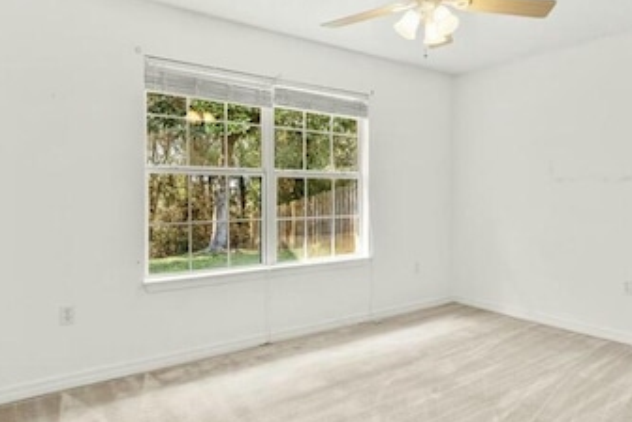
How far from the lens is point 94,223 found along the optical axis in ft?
11.7

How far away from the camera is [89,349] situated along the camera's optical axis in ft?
11.7

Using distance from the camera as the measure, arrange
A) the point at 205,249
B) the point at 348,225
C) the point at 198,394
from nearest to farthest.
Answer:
the point at 198,394 < the point at 205,249 < the point at 348,225

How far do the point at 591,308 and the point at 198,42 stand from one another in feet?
12.4

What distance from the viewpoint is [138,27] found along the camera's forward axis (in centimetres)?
369

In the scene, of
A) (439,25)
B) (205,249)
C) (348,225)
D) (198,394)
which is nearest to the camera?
(439,25)

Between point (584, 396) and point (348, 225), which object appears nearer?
point (584, 396)

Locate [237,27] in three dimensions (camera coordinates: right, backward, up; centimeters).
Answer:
(-56, -406, 143)

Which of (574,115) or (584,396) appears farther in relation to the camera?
(574,115)

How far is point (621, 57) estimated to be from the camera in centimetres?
369

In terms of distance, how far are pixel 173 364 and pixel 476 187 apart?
3.23 meters

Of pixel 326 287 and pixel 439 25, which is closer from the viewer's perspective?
pixel 439 25

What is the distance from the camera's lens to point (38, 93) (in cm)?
338

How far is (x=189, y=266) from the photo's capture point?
13.0 ft

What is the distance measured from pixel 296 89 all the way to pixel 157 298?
1.97 m

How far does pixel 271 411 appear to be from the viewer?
293 centimetres

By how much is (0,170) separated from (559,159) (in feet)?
13.4

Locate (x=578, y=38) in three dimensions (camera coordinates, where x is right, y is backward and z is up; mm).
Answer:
(2210, -3877, 1452)

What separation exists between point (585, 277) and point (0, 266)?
4.15 meters

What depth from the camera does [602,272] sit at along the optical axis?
3.87 meters

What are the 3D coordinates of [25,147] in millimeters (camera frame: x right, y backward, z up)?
(-1660, -3346, 379)

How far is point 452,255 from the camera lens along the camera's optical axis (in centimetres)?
539

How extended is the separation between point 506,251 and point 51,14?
4.05 metres
